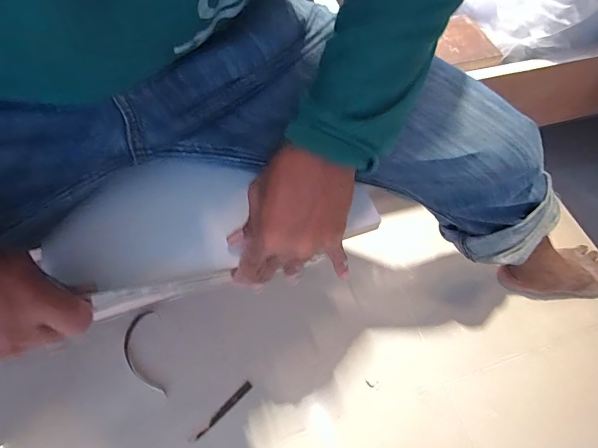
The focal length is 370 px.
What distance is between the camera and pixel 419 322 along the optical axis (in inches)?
26.82

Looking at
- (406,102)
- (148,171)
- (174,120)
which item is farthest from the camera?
(148,171)

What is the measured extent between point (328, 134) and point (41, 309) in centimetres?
23.7

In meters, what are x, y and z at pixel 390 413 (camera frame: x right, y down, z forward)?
(0.152, 0.315, 0.601)

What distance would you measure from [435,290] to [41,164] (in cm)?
65.4

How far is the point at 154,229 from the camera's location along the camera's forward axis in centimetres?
37.0

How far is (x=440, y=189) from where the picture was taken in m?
0.395

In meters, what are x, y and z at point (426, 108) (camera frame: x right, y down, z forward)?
(0.120, -0.108, 0.344)

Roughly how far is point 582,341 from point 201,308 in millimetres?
688

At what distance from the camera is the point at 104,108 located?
296 mm

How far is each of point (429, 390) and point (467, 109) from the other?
0.482 meters

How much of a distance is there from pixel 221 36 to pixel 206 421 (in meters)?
0.561

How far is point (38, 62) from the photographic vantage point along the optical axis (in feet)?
0.783

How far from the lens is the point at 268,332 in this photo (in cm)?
66.7

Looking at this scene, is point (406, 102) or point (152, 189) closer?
point (406, 102)

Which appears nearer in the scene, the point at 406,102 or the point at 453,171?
the point at 406,102

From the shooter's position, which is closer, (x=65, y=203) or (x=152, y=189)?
(x=65, y=203)

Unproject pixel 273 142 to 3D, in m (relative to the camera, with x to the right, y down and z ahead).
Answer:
(-0.024, -0.079, 0.360)

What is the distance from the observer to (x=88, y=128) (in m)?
0.305

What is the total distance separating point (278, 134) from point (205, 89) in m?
0.076

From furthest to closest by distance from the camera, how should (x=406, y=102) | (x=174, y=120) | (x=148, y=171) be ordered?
(x=148, y=171) → (x=174, y=120) → (x=406, y=102)

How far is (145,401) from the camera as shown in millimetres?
612

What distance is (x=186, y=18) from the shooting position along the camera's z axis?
0.818 feet
